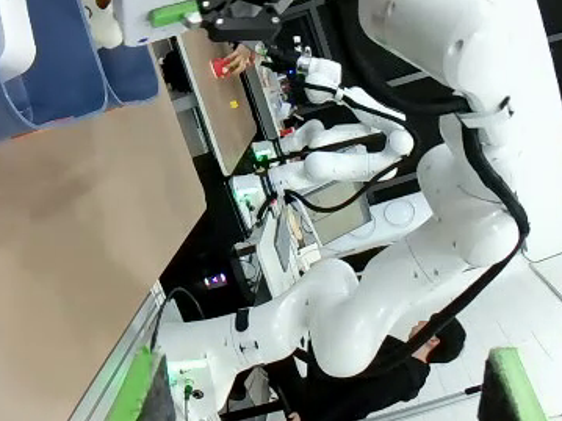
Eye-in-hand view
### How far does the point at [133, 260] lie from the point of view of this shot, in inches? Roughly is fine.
Around 28 inches.

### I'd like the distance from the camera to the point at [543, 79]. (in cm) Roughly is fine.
Somewhere near 418 centimeters.

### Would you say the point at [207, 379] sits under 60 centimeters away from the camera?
No

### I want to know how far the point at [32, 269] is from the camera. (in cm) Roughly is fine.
Approximately 49 centimeters.

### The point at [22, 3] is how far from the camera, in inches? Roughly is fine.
That's 17 inches.

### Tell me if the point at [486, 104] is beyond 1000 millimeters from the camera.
No

